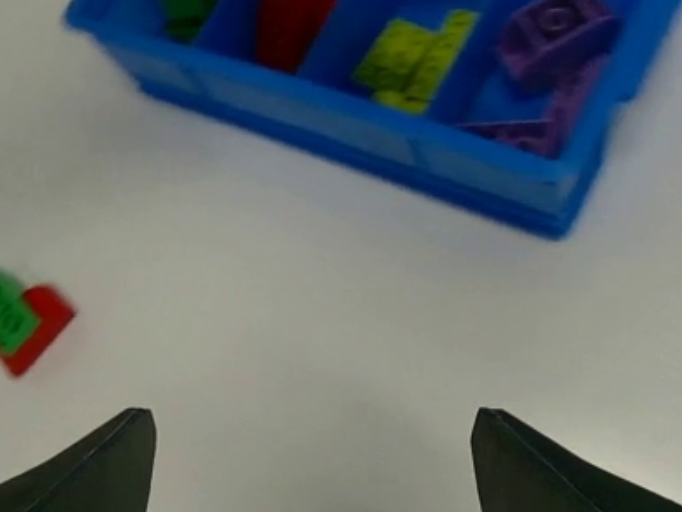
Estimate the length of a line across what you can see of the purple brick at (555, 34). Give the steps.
Actual span ≈ 4.2 cm
Edges: (535, 2), (577, 67)
Apparent span = √((577 − 535)² + (67 − 2)²) = 77 px
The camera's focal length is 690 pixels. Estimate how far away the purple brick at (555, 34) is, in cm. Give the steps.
Depth = focal length × actual span ÷ apparent span = 690 × 4.2 ÷ 77 = 37.6 cm
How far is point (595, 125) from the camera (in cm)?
31.0
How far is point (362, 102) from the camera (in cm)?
35.3
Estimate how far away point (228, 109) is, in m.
0.463
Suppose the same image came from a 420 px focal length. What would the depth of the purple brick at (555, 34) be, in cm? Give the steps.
Depth = focal length × actual span ÷ apparent span = 420 × 4.2 ÷ 77 = 22.9 cm
